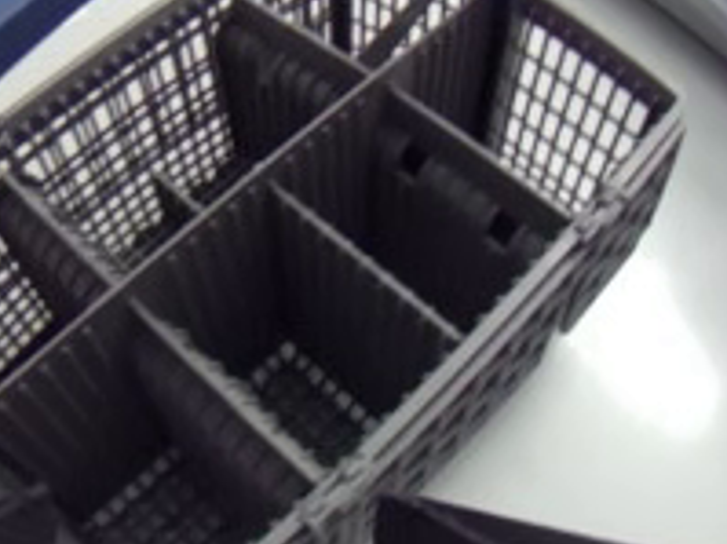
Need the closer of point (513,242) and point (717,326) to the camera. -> It looks like point (513,242) is nearer.
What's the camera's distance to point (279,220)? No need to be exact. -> It's about 247 mm away.
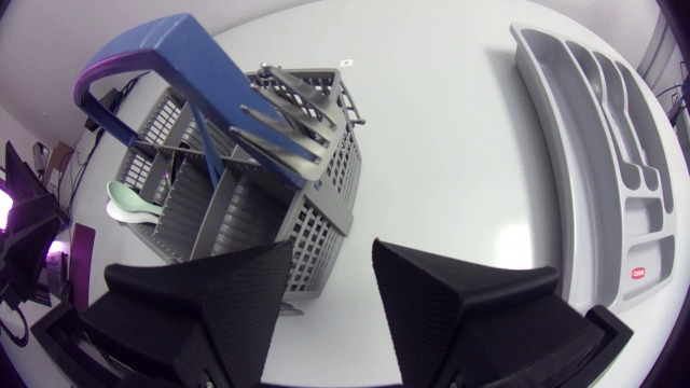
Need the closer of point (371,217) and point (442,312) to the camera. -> It looks like point (442,312) is nearer.
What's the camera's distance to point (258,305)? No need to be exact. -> It's about 71 mm away.
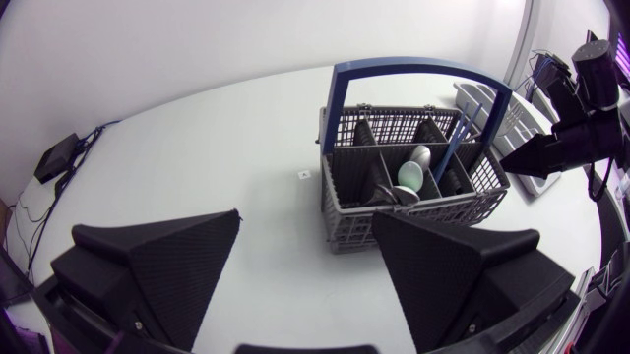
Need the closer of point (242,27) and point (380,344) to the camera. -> It looks like point (380,344) is nearer.
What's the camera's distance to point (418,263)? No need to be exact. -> It's about 68 mm away.
